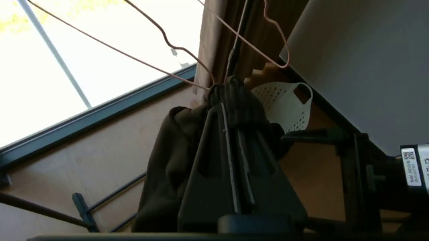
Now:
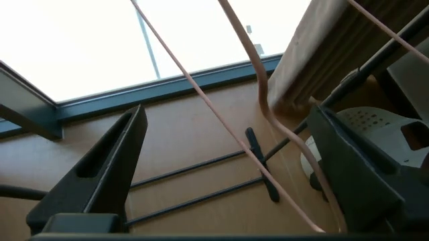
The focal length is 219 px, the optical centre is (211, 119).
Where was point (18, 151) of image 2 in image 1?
out of view
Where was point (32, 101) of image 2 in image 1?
out of view
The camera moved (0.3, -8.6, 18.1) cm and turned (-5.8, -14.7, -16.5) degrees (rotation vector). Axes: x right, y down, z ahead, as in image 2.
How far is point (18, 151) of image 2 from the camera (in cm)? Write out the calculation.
Match in image 1: out of view, so can't triangulate
Estimated depth ≈ 117.5 cm
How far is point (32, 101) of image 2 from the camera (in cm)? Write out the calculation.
Match in image 1: out of view, so can't triangulate
Estimated depth ≈ 103.9 cm
